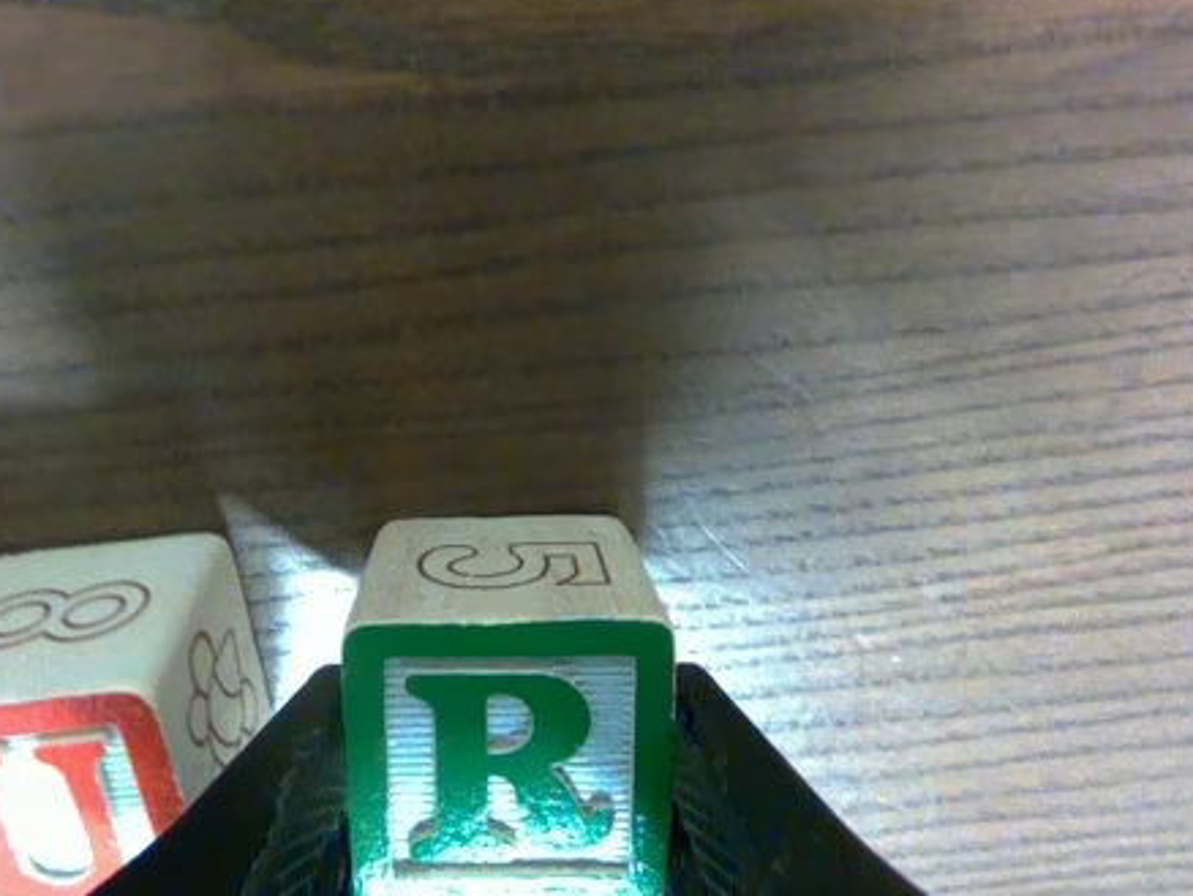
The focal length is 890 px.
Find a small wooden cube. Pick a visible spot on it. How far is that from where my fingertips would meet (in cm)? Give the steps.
Where the fingertips would meet: pixel (485, 719), depth ≈ 9.5 cm
Small wooden cube: pixel (507, 646), depth ≈ 7.7 cm
Ahead = object depth − fingertip depth = 7.7 − 9.5 = -1.8 cm
Right of the fingertips ≈ 0.2 cm
Down from the fingertips ≈ -1.3 cm
Straight-line distance = √(ahead² + right² + down²) = √((-1.8)² + 0.2² + (-1.3)²) = 2.2 cm
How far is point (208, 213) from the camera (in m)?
0.094
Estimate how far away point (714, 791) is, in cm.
6.9
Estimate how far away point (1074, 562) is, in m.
0.115
